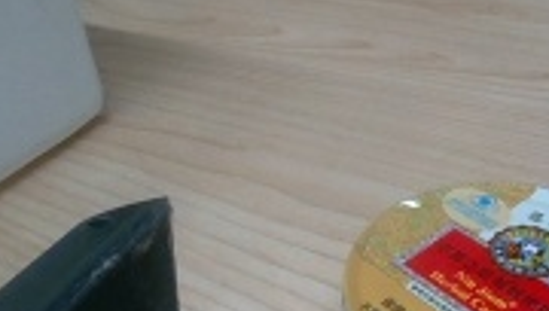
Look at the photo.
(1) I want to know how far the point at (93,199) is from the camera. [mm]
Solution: approximately 235 millimetres
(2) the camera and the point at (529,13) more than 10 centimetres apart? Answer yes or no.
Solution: yes
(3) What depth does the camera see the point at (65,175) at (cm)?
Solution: approximately 25.1 centimetres
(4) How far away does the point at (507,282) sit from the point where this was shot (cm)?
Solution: approximately 14.2 centimetres
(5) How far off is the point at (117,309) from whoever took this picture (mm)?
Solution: approximately 78 millimetres
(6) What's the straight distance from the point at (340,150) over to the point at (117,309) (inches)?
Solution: approximately 6.6 inches
